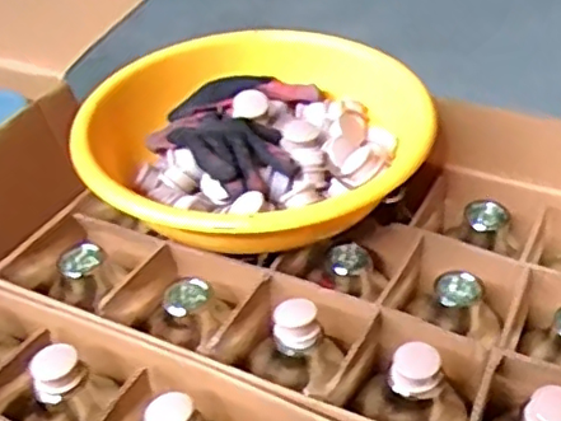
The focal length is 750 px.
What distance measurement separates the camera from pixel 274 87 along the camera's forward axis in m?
0.898

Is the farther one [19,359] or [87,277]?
[87,277]

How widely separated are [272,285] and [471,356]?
7.88 inches

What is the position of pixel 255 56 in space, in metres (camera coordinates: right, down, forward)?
(-0.031, -0.187, 0.916)

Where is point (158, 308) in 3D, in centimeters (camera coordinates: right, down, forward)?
(-12.6, 10.1, 78.1)

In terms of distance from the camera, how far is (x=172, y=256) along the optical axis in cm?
77.3

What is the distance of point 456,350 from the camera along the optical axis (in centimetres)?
68.7

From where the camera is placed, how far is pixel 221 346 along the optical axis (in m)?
0.701

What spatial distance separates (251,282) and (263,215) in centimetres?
10.4

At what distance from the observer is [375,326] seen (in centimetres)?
70.3

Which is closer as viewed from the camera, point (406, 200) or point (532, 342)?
point (532, 342)

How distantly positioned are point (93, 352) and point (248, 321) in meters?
0.147

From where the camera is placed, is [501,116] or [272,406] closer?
[272,406]

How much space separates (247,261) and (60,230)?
20.5 centimetres

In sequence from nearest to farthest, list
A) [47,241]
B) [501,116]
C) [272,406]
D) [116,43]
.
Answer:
[272,406] → [47,241] → [501,116] → [116,43]

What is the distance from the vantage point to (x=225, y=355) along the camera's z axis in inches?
27.95

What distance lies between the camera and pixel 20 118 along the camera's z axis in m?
0.856

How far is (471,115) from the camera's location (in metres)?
1.009

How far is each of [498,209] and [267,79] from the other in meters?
0.315

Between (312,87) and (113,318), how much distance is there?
0.365 meters

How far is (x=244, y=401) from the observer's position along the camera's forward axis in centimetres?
66.6

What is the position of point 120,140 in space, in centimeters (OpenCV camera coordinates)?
(-18.4, -8.0, 87.5)

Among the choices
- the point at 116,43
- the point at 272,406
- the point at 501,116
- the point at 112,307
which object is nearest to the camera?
the point at 272,406
